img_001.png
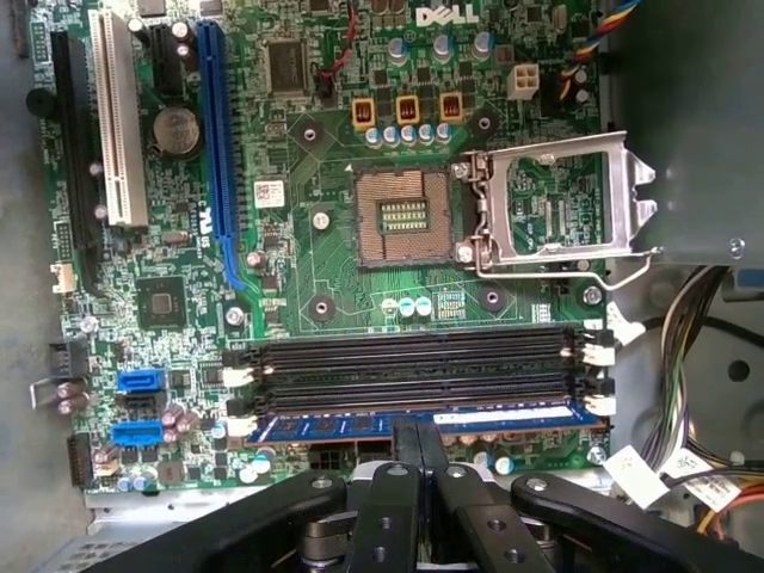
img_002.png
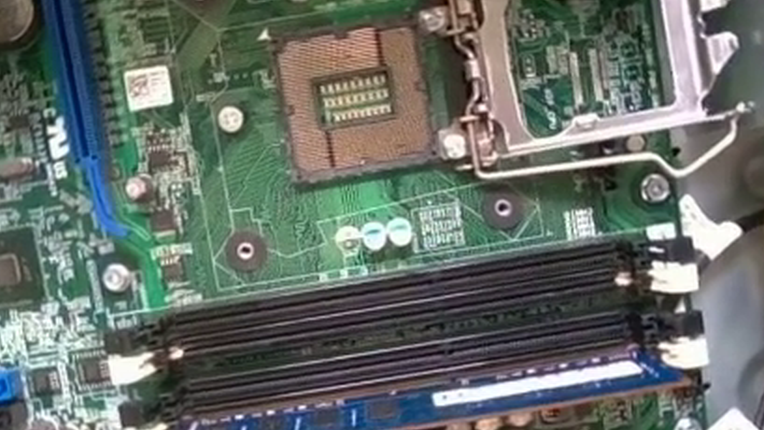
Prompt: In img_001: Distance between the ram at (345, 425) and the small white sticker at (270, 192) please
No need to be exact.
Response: 4 in

